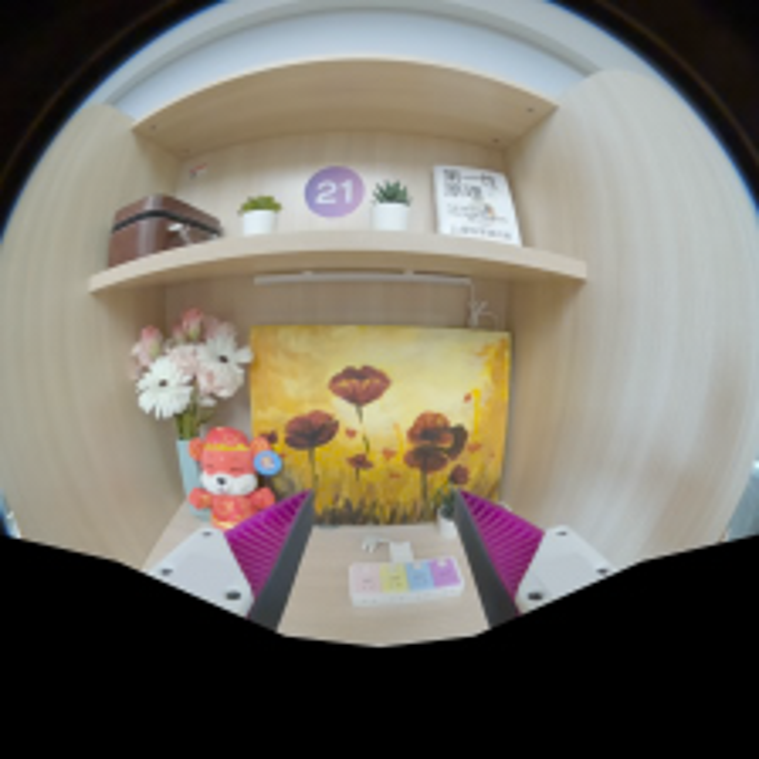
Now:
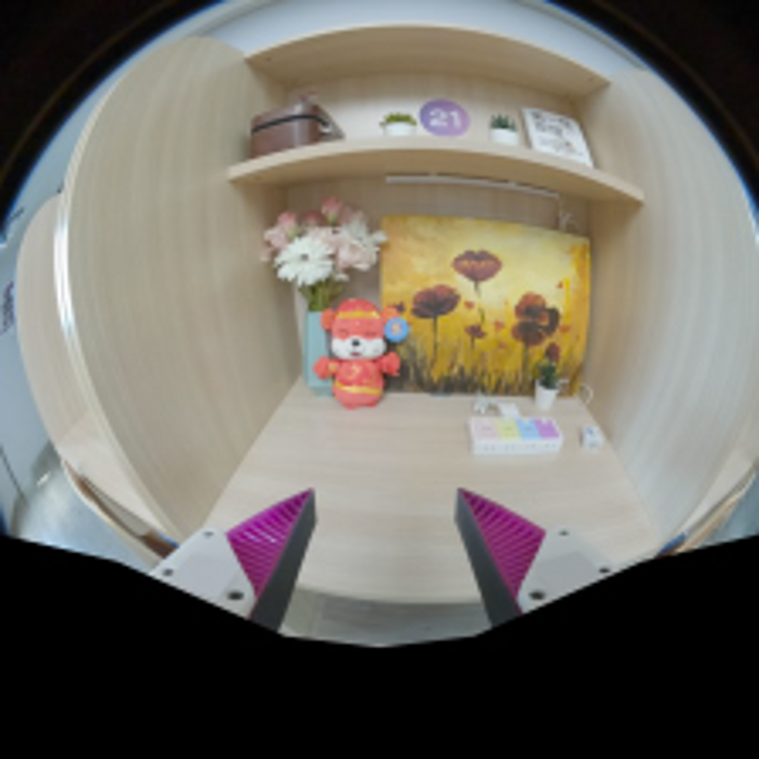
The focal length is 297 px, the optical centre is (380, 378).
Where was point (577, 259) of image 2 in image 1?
[492, 361]
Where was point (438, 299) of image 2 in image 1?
[314, 428]
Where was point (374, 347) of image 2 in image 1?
[242, 484]
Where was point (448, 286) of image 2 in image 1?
[325, 412]
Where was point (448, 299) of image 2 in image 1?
[326, 427]
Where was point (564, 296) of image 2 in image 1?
[472, 410]
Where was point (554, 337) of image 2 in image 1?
[459, 458]
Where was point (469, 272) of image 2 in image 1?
[349, 394]
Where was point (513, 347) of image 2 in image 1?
[408, 475]
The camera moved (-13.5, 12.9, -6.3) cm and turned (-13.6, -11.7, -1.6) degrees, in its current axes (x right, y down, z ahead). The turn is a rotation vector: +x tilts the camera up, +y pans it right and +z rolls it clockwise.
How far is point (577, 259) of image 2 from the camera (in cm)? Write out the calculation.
Match in image 1: (492, 361)
Lens distortion: too large to triangulate
Depth ≈ 52.6 cm
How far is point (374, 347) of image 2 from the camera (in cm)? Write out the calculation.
Match in image 1: (242, 484)
Lens distortion: too large to triangulate
Depth ≈ 59.9 cm
